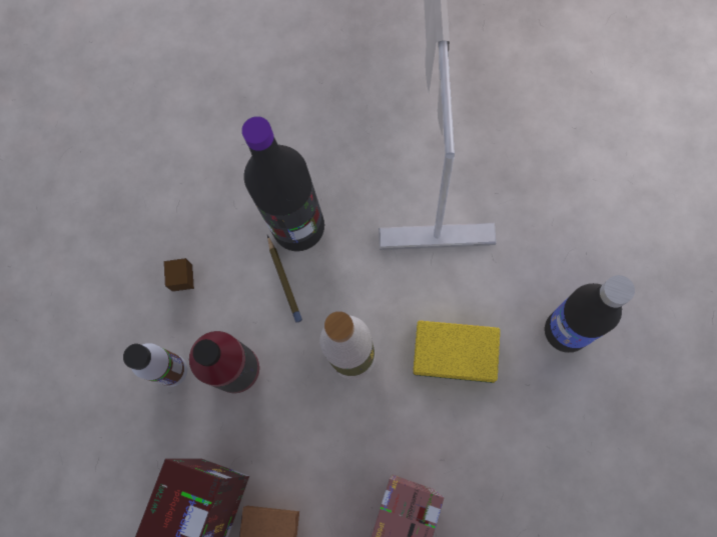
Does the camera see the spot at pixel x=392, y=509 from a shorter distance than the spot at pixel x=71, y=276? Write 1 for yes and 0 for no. 1
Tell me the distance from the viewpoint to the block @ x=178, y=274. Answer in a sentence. The distance between the lens and the block @ x=178, y=274 is 958 mm.
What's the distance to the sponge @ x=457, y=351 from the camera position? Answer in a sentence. The z-distance from the camera to the sponge @ x=457, y=351 is 916 mm.
